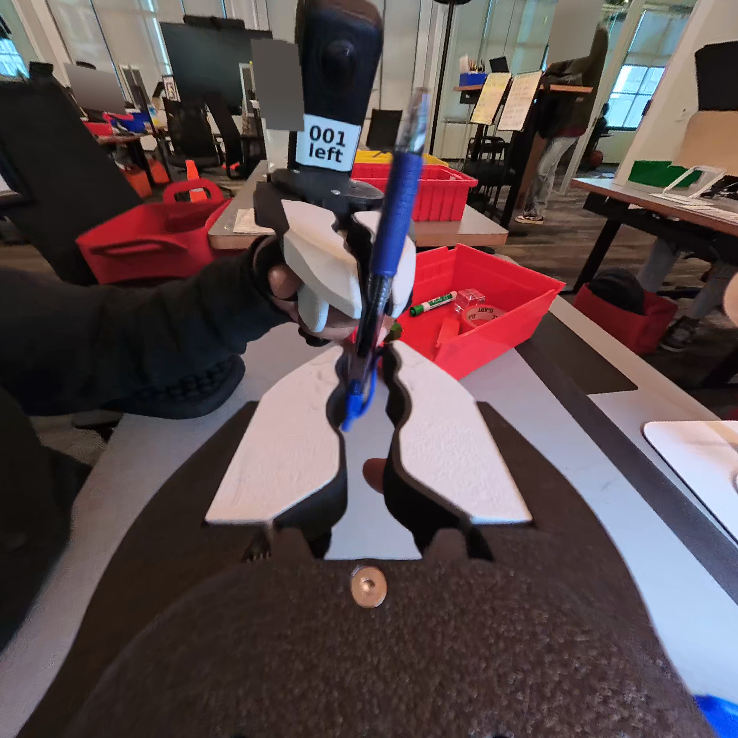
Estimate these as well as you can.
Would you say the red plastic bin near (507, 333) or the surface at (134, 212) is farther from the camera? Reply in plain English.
The surface at (134, 212) is deeper.
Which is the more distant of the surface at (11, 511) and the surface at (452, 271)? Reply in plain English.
I'd go with the surface at (452, 271).
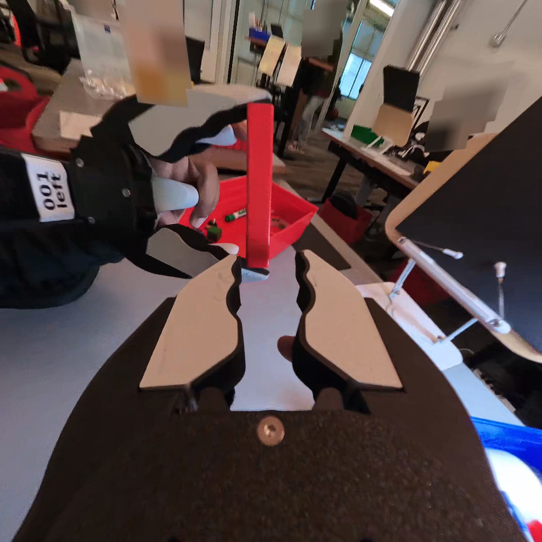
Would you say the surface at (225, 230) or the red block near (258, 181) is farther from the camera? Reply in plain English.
The surface at (225, 230) is deeper.
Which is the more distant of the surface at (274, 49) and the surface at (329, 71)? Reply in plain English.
I'd go with the surface at (329, 71).
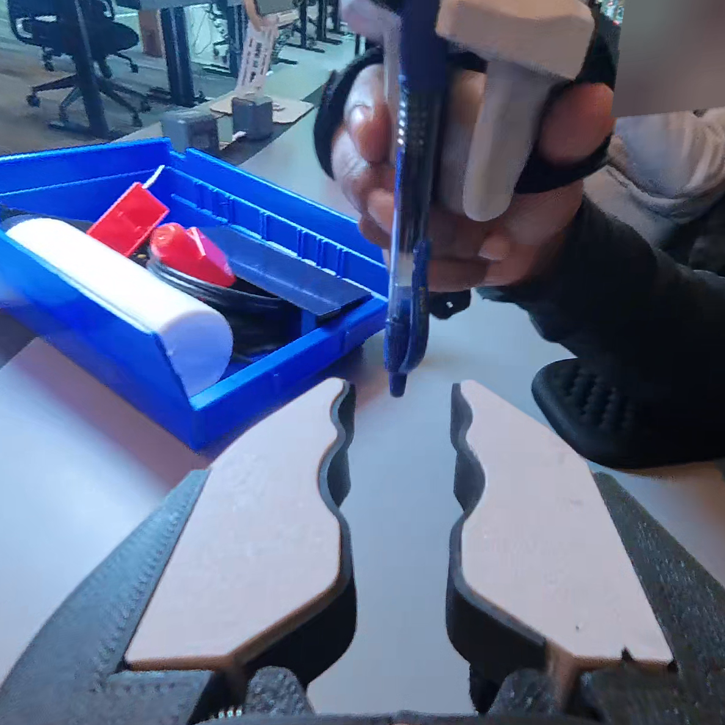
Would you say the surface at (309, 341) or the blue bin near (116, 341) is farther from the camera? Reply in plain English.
The surface at (309, 341) is deeper.
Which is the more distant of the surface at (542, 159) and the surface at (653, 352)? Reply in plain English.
I'd go with the surface at (653, 352).
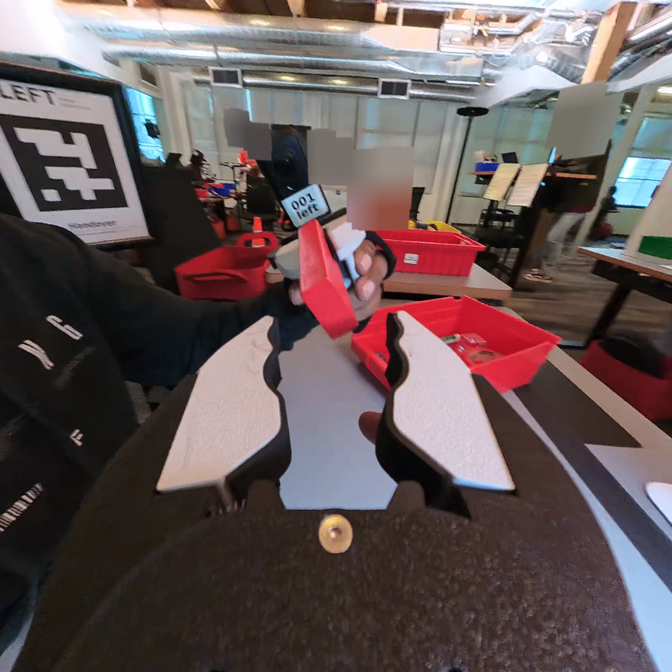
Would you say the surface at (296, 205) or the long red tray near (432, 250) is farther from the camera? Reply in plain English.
The long red tray near (432, 250) is deeper.
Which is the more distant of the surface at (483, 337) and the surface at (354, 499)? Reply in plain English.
I'd go with the surface at (483, 337).
